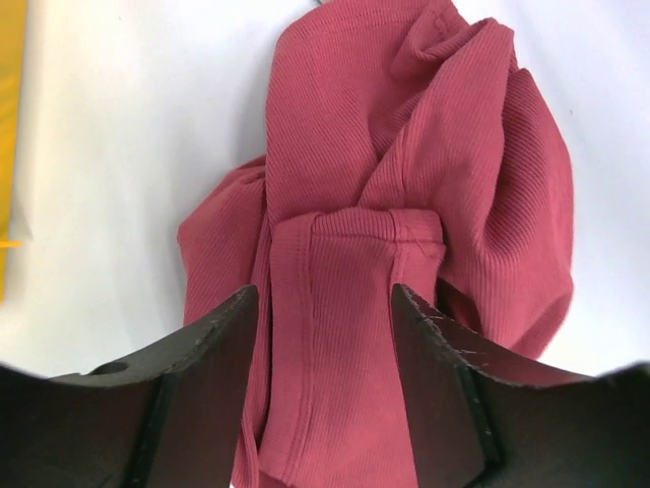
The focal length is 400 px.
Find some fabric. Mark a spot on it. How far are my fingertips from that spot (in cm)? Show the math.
Where the fingertips would meet: pixel (323, 294), depth ≈ 14.9 cm
Fabric: pixel (416, 168), depth ≈ 16.4 cm
Ahead = object depth − fingertip depth = 16.4 − 14.9 = 1.5 cm
Right of the fingertips ≈ 3.8 cm
Down from the fingertips ≈ -5.0 cm
Straight-line distance = √(ahead² + right² + down²) = √(1.5² + 3.8² + (-5.0)²) = 6.5 cm
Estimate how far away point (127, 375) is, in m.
0.07
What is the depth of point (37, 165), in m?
0.20
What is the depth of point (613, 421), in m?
0.04
